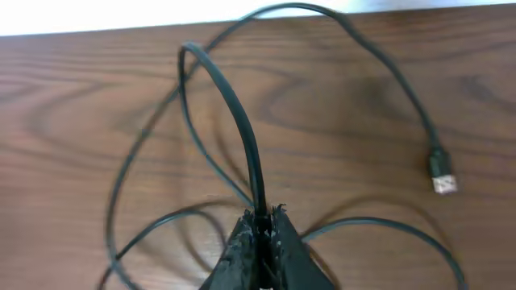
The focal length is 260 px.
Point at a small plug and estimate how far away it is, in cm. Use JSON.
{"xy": [439, 164], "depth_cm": 19.5}
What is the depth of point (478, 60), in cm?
21.1
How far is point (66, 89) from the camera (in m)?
0.276
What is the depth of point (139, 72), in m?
0.265
